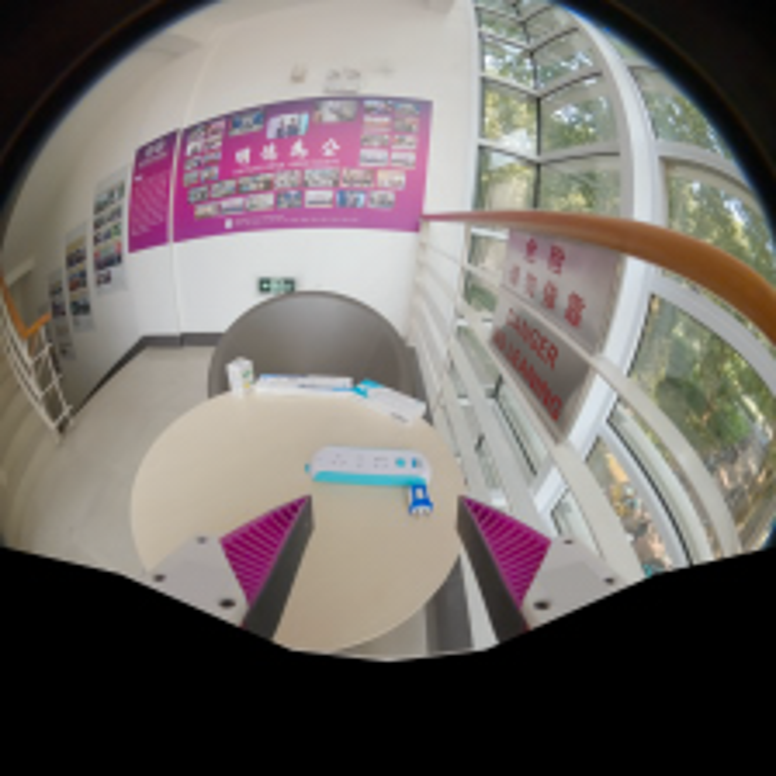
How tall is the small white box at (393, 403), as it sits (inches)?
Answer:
About 1.0 in
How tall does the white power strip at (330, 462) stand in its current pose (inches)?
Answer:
About 1.3 in
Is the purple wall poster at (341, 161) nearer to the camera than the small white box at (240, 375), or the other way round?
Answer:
The small white box
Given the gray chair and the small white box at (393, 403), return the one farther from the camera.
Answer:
The gray chair
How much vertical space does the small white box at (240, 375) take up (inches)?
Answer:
About 2.7 in
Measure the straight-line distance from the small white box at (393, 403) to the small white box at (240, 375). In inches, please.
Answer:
About 13.5 in
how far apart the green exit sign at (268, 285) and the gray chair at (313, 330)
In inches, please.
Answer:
About 55.6 in
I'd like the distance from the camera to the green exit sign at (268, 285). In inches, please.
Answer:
About 91.5 in
